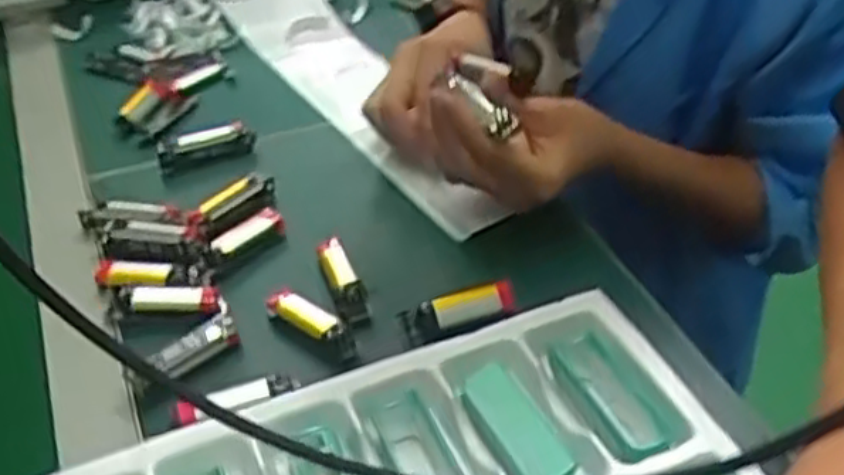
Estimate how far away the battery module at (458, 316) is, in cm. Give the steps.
Opposite edges: (404, 329), (515, 295)
Physical size ≈ 6.7 cm
Size in pixels = √((515 − 404)² + (329 − 295)²) = 116 px
Focal length ≈ 910 px
Distance = focal length × physical size / size in pixels = 910 × 6.7 / 116 = 52.6 cm
